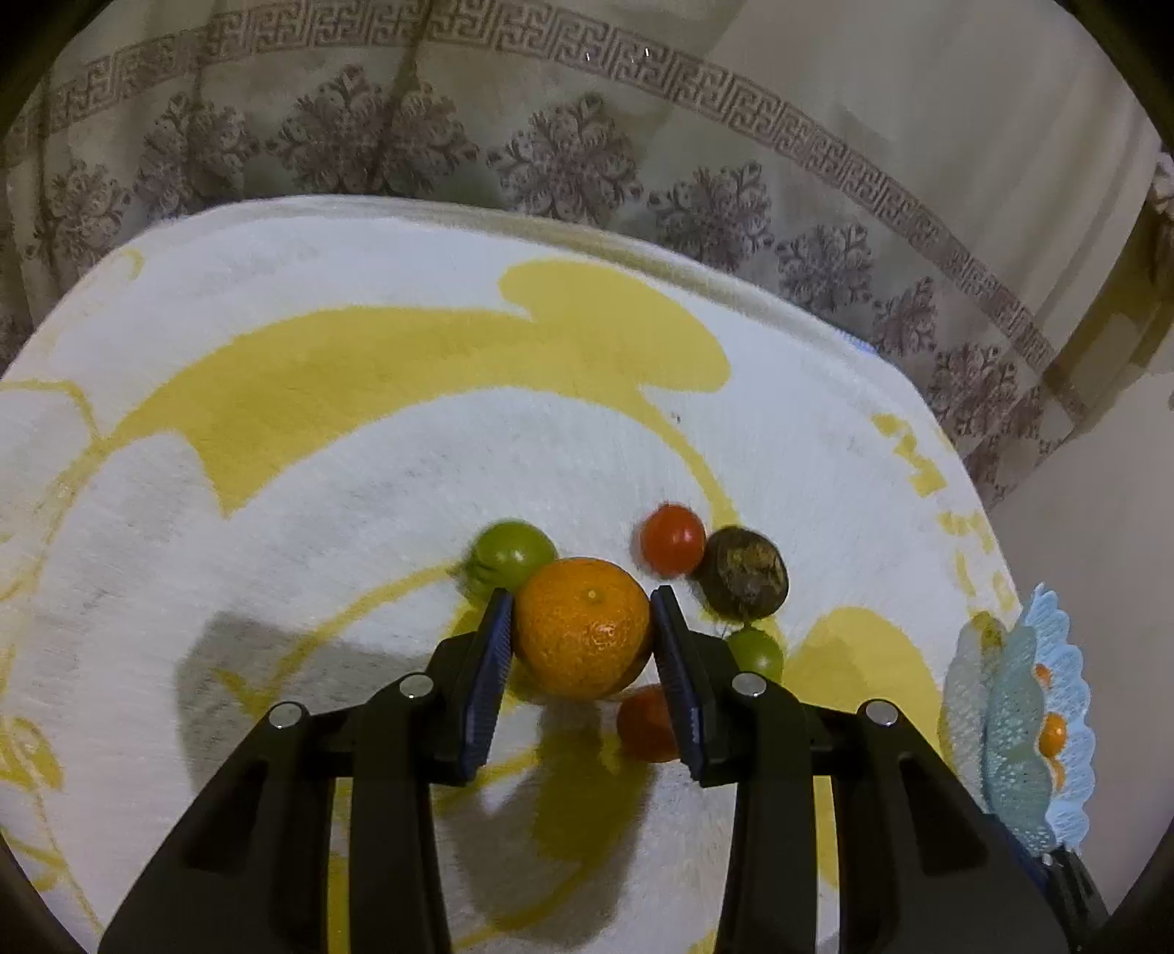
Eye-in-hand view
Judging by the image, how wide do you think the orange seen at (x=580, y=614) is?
approximately 35 millimeters
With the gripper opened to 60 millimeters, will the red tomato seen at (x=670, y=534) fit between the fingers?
yes
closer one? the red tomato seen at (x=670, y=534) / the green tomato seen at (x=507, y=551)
the green tomato
